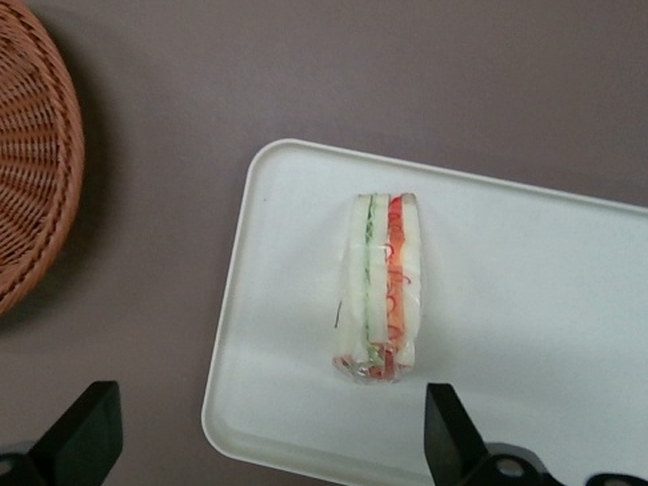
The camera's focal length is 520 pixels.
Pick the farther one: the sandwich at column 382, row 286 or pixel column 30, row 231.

That's pixel column 30, row 231.

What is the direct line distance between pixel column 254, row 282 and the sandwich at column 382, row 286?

Just about 4.8 in.

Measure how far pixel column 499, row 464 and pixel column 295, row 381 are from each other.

I get 13.2 in.

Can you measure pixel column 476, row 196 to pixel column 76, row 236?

Somewhere around 13.1 in.

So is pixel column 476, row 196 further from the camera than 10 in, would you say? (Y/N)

Y

